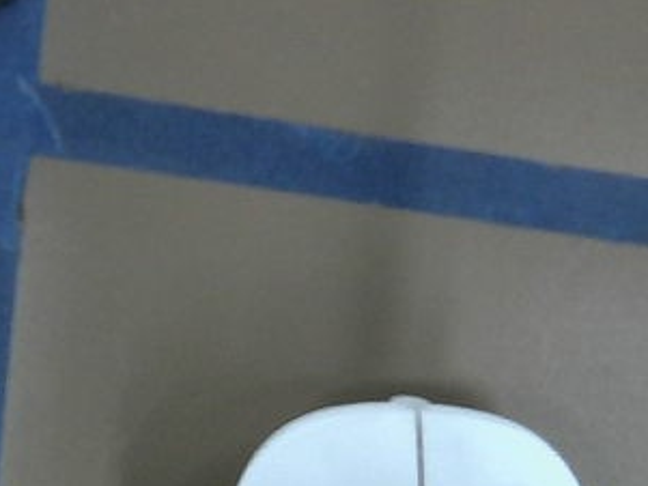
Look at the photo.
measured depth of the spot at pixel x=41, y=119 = 14.1 cm
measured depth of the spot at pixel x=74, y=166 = 14.2 cm
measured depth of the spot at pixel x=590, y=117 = 15.2 cm
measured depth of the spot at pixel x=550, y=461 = 14.4 cm
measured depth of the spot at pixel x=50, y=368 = 14.6 cm
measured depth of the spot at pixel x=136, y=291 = 14.6 cm
